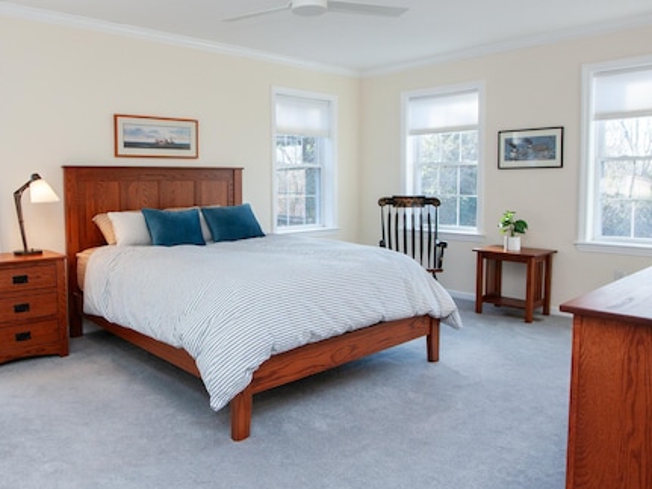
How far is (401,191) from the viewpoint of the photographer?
6150 mm

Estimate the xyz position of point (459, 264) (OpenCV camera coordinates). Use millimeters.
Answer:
(1357, 198, 5789)

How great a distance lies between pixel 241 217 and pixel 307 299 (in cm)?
191

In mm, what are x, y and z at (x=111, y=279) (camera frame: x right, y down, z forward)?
(-1444, 234, 3495)

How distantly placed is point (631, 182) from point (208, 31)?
3756 millimetres

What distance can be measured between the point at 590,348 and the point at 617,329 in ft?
0.28

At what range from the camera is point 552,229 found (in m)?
5.12

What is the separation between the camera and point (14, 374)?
10.7 feet

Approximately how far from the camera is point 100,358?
12.0ft

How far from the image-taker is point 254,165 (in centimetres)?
540

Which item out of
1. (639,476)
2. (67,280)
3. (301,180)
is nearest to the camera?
(639,476)

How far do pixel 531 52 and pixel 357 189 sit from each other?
2354 millimetres

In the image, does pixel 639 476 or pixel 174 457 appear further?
pixel 174 457

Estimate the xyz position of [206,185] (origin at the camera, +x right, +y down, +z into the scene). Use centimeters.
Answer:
(-111, -55, 490)

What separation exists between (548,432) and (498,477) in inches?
22.2

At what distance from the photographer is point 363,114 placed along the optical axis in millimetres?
6427

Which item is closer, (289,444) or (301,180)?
(289,444)

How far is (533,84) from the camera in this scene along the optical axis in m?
5.10

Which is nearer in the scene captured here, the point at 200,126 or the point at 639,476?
the point at 639,476

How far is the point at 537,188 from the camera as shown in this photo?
17.0 ft

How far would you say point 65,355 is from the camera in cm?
362

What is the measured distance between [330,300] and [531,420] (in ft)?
3.83

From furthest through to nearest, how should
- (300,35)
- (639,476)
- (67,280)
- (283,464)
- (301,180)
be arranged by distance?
(301,180)
(300,35)
(67,280)
(283,464)
(639,476)
